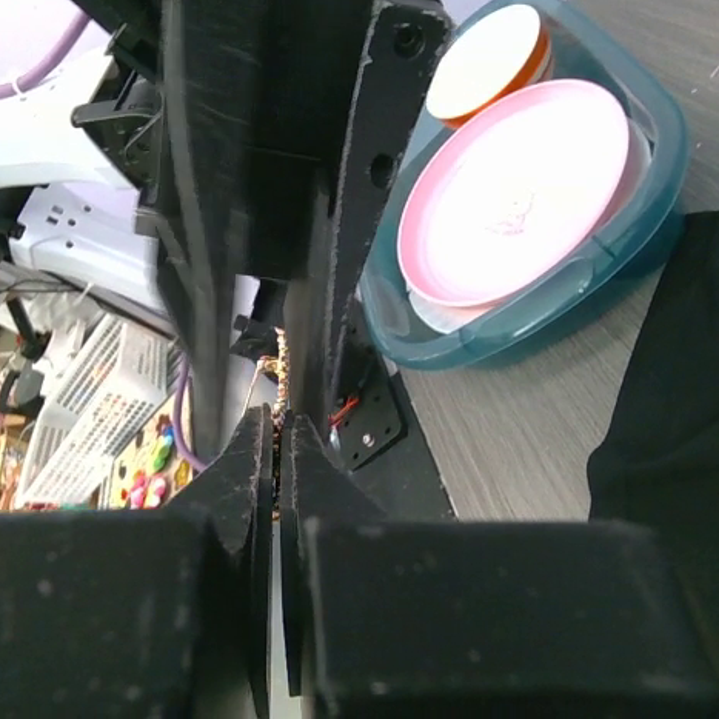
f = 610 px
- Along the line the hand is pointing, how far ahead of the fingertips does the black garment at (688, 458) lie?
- It's 0.078 m.
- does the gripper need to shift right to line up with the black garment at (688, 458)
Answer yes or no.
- yes
